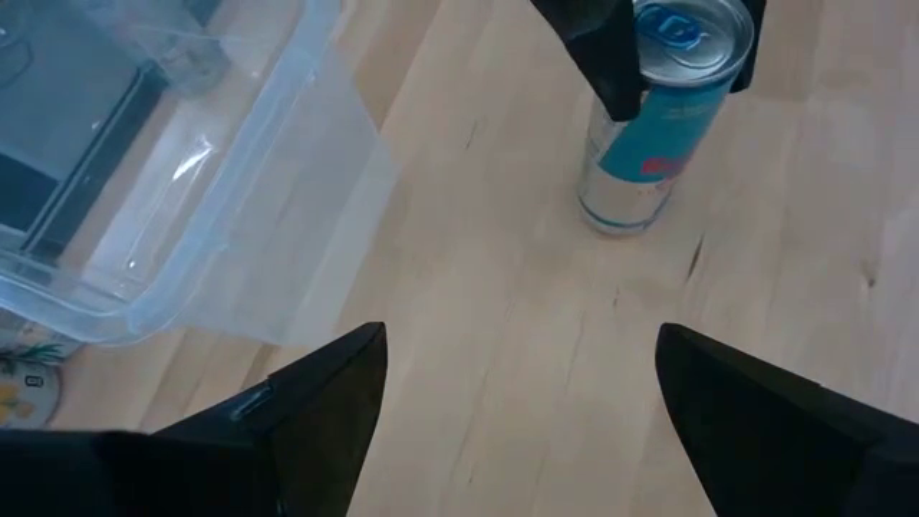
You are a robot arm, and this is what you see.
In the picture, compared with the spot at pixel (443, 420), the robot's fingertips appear higher.
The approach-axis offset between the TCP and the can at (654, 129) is 9.7 centimeters.
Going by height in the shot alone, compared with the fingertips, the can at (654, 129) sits higher.
